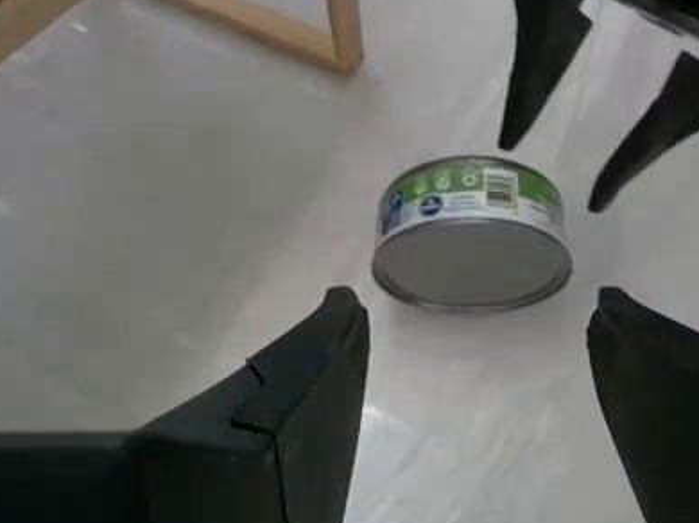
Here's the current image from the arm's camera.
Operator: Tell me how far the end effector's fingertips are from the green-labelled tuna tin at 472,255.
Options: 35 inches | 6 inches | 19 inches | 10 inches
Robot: 6 inches
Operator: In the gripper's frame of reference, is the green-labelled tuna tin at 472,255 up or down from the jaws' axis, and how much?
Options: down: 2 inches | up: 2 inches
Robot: down: 2 inches
